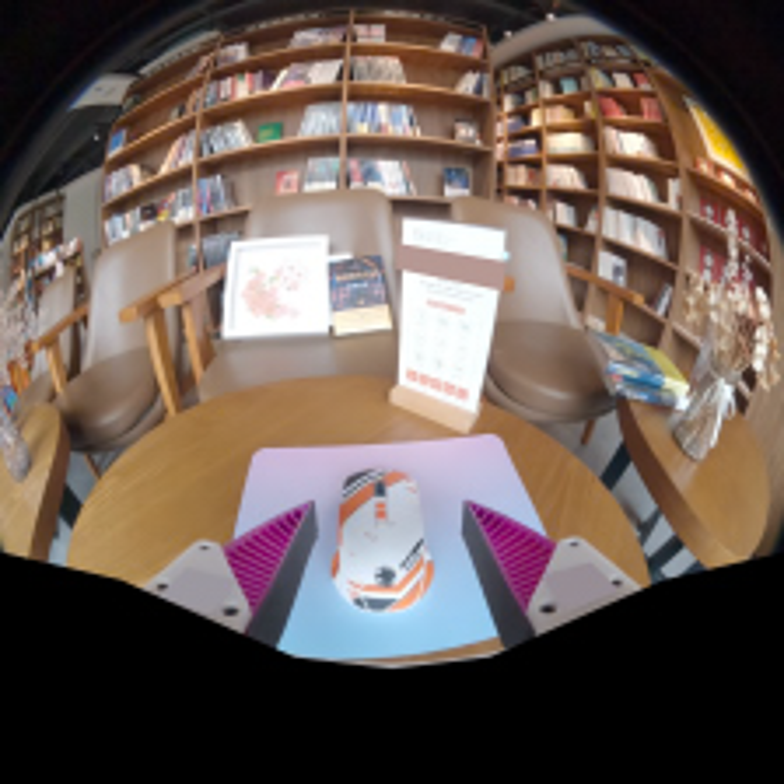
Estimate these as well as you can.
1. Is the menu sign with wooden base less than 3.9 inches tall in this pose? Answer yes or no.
no
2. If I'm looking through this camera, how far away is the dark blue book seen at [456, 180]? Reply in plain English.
Approximately 60.2 inches.
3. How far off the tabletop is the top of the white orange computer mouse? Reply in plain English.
Its top is 1.6 inches up.
